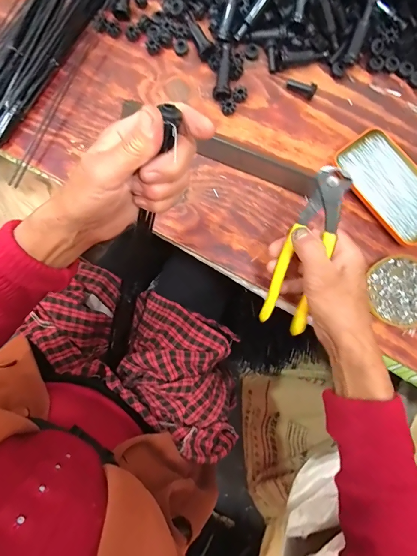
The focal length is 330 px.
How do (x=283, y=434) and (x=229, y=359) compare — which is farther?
(x=229, y=359)

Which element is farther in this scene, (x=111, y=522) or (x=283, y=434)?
(x=283, y=434)

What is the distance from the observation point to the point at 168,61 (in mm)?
434

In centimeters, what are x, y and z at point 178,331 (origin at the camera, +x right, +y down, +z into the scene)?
(-5.0, 8.7, 53.7)

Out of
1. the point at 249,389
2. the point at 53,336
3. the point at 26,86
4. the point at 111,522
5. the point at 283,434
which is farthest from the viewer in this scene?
the point at 249,389

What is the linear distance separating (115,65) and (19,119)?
149mm

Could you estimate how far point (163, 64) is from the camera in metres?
0.435

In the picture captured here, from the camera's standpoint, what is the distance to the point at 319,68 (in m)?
0.428

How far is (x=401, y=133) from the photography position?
0.425 meters

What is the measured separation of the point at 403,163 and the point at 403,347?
22.5cm

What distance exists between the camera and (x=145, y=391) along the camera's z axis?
0.513 m

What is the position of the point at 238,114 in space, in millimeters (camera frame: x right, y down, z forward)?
(39, -215, 425)

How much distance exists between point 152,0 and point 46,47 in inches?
6.16

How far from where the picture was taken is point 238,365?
1124mm

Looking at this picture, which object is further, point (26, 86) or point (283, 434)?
point (283, 434)

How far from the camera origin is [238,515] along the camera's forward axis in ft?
3.500

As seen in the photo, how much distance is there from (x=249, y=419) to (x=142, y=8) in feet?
3.473

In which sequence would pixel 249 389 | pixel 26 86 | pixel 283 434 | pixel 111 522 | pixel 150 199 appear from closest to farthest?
pixel 111 522
pixel 150 199
pixel 26 86
pixel 283 434
pixel 249 389

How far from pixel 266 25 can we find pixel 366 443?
0.492 m

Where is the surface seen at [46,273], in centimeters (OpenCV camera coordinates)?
(-14.6, -0.4, 29.1)

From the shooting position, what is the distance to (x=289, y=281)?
362 mm

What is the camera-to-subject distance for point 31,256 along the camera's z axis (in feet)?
0.917
